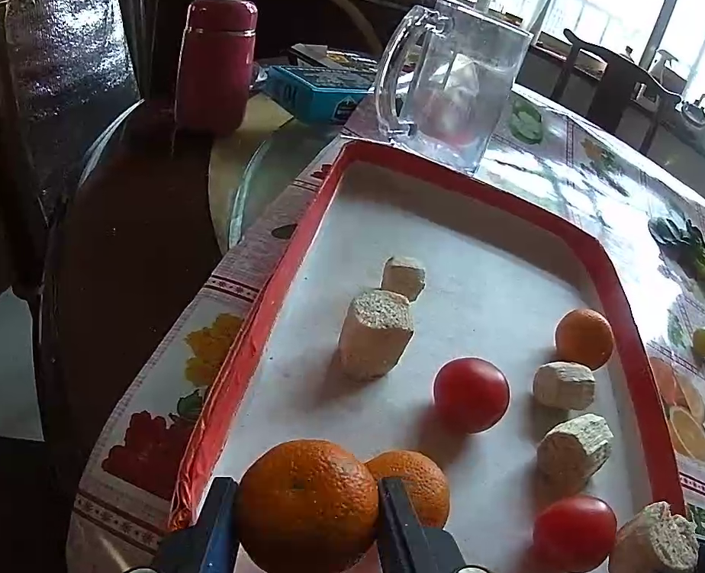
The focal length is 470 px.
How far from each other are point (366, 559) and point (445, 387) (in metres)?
0.075

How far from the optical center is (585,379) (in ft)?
0.687

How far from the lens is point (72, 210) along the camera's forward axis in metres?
0.294

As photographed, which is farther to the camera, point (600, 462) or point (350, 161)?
point (350, 161)

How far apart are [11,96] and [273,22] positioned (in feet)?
4.567

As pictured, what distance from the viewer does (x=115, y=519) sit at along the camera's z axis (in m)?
0.138

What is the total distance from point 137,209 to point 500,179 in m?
0.326

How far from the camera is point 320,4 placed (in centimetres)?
152.4

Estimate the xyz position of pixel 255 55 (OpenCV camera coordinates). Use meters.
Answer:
(-0.345, -0.912, 1.648)

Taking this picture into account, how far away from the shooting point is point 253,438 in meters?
0.161

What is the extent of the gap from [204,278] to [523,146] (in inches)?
15.70

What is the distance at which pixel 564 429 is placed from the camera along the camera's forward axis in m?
0.181

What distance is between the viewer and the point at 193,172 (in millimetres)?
364

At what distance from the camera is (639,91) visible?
140.9 cm

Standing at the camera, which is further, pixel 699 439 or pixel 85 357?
pixel 699 439

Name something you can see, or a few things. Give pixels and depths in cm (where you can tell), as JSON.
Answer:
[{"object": "large orange", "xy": [308, 510], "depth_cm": 9.4}, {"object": "dark red flask", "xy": [219, 67], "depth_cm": 38.6}, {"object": "glass mug", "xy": [455, 82]}, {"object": "red tray", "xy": [253, 326], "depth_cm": 16.5}, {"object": "tan chunk", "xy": [654, 544], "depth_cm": 11.6}]

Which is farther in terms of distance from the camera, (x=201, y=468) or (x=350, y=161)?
(x=350, y=161)

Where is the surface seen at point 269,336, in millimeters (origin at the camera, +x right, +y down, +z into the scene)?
(-36, 21, 202)
